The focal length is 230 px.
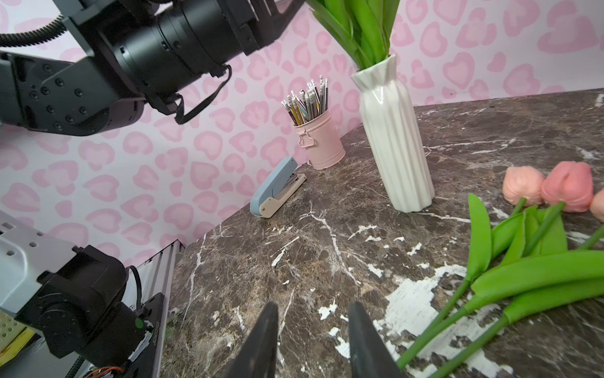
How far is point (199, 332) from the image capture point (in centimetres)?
32.5

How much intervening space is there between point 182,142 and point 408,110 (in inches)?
21.74

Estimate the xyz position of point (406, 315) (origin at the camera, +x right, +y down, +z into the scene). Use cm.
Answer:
(9.6, 10.8, 21.2)

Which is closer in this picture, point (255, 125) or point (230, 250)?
point (230, 250)

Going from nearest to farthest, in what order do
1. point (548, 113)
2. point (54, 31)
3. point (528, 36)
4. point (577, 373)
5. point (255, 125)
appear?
point (577, 373)
point (54, 31)
point (548, 113)
point (528, 36)
point (255, 125)

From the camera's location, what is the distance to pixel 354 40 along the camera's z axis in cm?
23.1

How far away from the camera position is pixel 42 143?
50.3cm

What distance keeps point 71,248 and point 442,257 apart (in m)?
0.45

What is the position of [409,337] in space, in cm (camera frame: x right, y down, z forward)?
(9.2, 11.7, 19.7)

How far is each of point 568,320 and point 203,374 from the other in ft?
1.10

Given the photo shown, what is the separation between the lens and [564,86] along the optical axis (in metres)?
0.38

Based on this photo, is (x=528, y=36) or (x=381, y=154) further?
(x=528, y=36)

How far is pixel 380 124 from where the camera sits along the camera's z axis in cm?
25.9

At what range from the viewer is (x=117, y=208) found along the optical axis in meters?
0.58

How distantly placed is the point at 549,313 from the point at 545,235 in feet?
0.21

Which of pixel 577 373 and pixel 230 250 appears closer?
pixel 577 373

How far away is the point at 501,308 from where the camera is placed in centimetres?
18.2

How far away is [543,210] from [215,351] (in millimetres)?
381

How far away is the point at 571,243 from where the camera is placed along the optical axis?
0.19 meters

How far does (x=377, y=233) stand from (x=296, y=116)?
31.3cm

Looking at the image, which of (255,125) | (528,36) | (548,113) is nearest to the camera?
(548,113)

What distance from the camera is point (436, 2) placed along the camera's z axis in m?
0.48

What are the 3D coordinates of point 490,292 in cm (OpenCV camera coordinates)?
(14.6, 7.5, 17.5)
